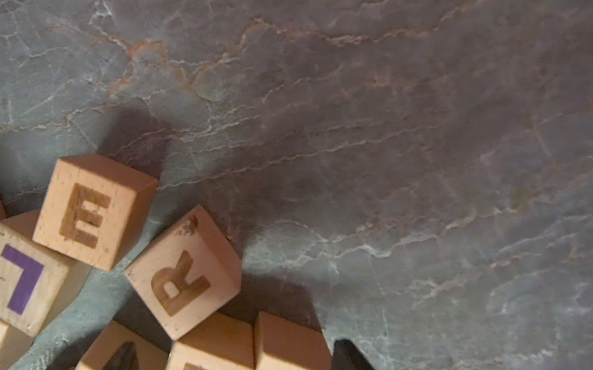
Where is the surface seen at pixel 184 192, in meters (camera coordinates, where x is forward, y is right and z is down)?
(0.138, -0.049, 0.003)

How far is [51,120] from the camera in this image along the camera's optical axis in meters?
0.12

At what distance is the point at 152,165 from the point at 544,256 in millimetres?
168

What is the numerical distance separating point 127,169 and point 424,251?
0.422ft

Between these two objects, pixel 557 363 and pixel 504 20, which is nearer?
pixel 504 20

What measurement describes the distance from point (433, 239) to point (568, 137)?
0.213ft

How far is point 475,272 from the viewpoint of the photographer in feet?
0.53

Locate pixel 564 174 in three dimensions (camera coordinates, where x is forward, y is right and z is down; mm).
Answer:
(161, 106, -5)

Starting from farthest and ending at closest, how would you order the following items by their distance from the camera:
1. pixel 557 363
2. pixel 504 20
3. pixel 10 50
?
pixel 557 363, pixel 504 20, pixel 10 50

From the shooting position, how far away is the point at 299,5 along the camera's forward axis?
136 millimetres

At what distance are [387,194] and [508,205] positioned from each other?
50 millimetres

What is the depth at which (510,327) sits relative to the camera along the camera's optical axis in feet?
0.54

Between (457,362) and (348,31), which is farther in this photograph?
(457,362)

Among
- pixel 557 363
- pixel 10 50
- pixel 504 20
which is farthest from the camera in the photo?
pixel 557 363

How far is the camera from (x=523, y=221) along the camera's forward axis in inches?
6.33

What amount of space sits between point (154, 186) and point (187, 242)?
32mm

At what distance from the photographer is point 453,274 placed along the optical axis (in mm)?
159

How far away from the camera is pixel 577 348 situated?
171 millimetres

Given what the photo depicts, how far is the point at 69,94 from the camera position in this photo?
125 mm

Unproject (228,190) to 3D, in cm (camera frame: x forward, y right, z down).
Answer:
(14.0, -3.0, 0.2)

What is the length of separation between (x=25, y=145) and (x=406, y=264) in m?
0.17

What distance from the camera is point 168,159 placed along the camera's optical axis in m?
0.14
